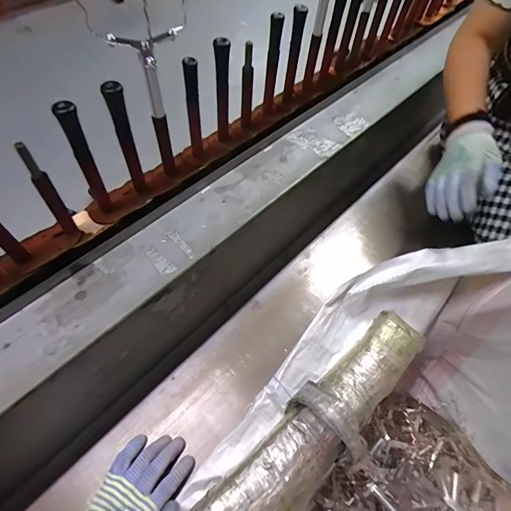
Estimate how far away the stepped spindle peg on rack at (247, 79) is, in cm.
48.7
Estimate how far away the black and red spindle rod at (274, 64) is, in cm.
50.0
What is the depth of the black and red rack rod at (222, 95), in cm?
46.0
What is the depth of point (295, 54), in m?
0.511
